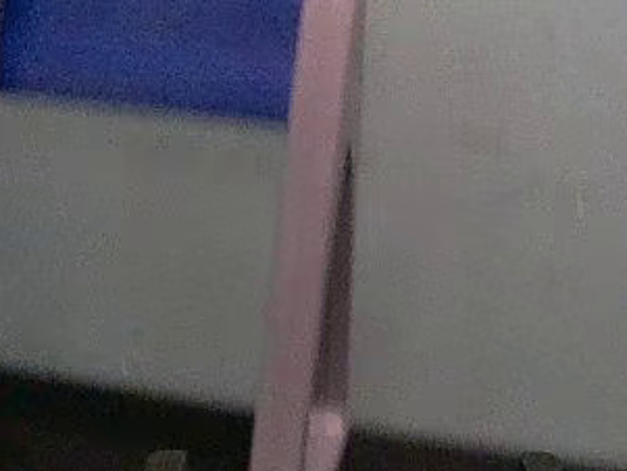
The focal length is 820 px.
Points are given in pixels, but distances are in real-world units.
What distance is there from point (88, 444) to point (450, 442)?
0.689ft

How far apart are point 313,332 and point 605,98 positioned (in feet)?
0.70

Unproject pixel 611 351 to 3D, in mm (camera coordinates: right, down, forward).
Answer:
(168, 65, 463)

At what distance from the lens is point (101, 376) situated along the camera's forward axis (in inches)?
20.97

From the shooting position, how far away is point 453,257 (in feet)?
1.53

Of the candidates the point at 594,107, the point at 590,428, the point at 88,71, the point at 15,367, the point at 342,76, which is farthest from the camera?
the point at 15,367

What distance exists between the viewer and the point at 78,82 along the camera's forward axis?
347 mm

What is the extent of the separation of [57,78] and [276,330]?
14.3cm

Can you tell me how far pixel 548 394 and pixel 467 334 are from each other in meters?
0.06

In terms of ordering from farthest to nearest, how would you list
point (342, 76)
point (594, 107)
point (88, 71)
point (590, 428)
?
point (590, 428)
point (594, 107)
point (88, 71)
point (342, 76)

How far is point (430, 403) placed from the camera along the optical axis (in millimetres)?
492

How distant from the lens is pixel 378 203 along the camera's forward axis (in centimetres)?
46.5

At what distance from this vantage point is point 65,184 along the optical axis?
501 mm

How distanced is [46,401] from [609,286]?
339 mm

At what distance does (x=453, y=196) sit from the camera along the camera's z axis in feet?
1.50

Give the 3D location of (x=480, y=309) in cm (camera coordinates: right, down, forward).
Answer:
(9.6, 4.2, 47.2)

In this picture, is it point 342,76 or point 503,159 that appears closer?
point 342,76

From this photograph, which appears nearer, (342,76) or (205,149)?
(342,76)

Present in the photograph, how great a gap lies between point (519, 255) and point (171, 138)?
210mm

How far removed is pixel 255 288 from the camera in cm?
49.7

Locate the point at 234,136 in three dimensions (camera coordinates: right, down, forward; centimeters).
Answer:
(-4.5, -5.7, 47.3)

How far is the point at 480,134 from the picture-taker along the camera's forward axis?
0.44 m

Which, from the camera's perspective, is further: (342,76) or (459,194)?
(459,194)
